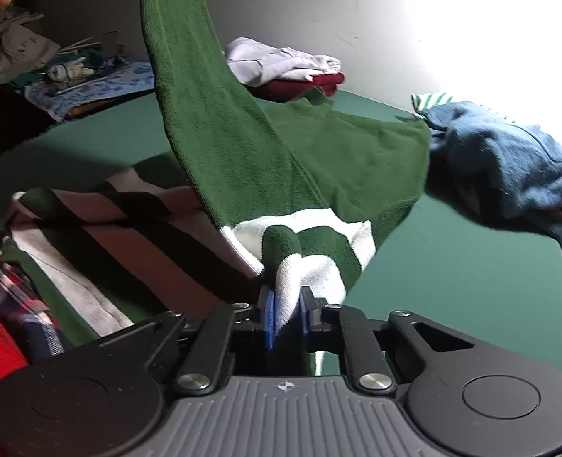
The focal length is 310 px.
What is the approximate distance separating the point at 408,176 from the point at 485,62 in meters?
0.462

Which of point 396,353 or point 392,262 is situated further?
point 392,262

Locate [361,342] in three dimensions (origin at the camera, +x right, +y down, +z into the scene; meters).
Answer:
(0.020, 0.029, 0.073)

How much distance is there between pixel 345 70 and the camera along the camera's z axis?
689 mm

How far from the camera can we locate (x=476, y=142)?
312mm

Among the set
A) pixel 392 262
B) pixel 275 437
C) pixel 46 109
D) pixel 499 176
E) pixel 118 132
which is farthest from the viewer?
pixel 46 109

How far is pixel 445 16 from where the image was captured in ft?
1.637

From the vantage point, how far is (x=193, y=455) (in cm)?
3.8

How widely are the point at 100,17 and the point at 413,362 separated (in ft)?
4.892

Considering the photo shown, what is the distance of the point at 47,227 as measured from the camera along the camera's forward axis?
21.0cm

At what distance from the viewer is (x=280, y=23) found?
68.5 cm

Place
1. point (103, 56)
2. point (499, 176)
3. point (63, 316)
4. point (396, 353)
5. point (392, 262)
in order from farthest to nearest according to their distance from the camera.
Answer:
point (103, 56) > point (499, 176) > point (392, 262) > point (63, 316) > point (396, 353)

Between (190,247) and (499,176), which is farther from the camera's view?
(499,176)

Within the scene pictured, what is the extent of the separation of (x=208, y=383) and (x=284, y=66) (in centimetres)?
58.0

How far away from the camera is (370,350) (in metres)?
0.069

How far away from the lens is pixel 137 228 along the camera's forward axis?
0.740 ft

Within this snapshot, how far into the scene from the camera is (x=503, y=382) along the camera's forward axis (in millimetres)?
48

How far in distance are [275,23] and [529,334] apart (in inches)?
33.20

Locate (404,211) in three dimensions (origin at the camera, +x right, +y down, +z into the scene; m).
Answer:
(0.136, -0.018, 0.321)

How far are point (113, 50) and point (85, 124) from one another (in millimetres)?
494

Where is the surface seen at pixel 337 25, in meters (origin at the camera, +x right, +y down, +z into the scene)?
(0.137, -0.496, 0.630)

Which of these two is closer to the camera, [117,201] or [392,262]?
[117,201]

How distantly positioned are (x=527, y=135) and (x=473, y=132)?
9.5 centimetres
